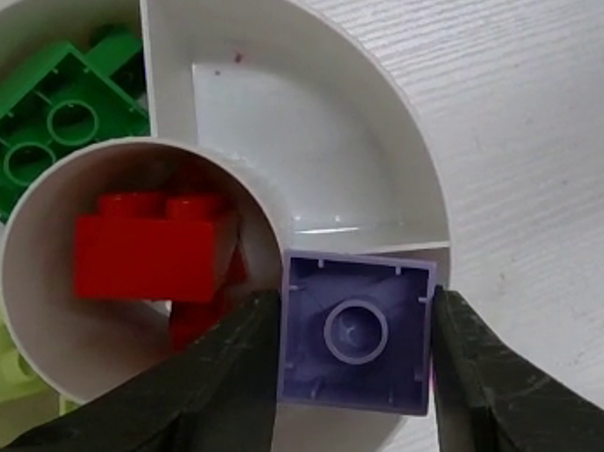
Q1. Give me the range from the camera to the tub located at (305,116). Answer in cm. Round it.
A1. 26 centimetres

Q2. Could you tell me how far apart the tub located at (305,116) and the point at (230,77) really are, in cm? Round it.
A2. 3 centimetres

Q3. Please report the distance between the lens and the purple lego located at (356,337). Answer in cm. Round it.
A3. 15 centimetres

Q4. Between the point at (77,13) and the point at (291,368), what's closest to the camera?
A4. the point at (291,368)

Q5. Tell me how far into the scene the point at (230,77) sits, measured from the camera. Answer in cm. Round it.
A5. 26 centimetres

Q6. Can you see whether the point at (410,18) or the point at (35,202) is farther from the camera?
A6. the point at (410,18)

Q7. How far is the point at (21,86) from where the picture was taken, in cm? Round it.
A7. 18 centimetres

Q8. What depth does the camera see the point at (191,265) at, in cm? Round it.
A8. 16 centimetres

